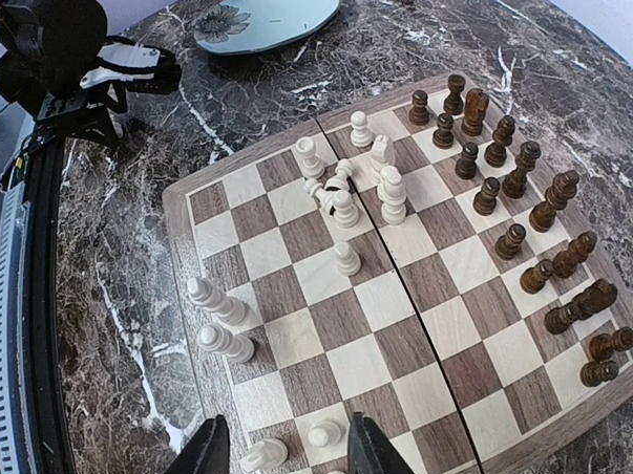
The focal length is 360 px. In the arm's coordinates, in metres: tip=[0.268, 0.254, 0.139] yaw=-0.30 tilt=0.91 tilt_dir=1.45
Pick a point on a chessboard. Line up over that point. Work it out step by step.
Chessboard: pixel (430, 343)
Where the gripper would land: (329, 423)
Error right in the image ≈ 0.058 m
Error up in the image ≈ 0.041 m
Image right, in the arm's axes = (cos(yaw), sin(yaw)) = (cos(-0.30), sin(-0.30)) = (0.955, -0.296)
Image up, in the arm's axes = (-sin(yaw), cos(yaw)) = (0.296, 0.955)
Move = error right × image right + error up × image up = 0.058 × (0.955, -0.296) + 0.041 × (0.296, 0.955) = (0.068, 0.022) m
Target = tip + move = (0.268, 0.254) + (0.068, 0.022) = (0.336, 0.276) m
Length of the move = √(0.068² + 0.022²) = 0.071 m
Lined up before moving (within 0.02 m)? 0.071 ≥ 0.02, so no
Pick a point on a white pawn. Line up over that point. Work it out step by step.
White pawn: pixel (361, 135)
Where the gripper would land: (329, 423)
Error right in the image ≈ 0.034 m
Error up in the image ≈ 0.189 m
Image right, in the arm's axes = (cos(yaw), sin(yaw)) = (cos(-0.30), sin(-0.30)) = (0.955, -0.296)
Image up, in the arm's axes = (-sin(yaw), cos(yaw)) = (0.296, 0.955)
Move = error right × image right + error up × image up = 0.034 × (0.955, -0.296) + 0.189 × (0.296, 0.955) = (0.088, 0.170) m
Target = tip + move = (0.268, 0.254) + (0.088, 0.170) = (0.356, 0.424) m
Length of the move = √(0.088² + 0.170²) = 0.191 m
Lined up before moving (within 0.02 m)? 0.191 ≥ 0.02, so no
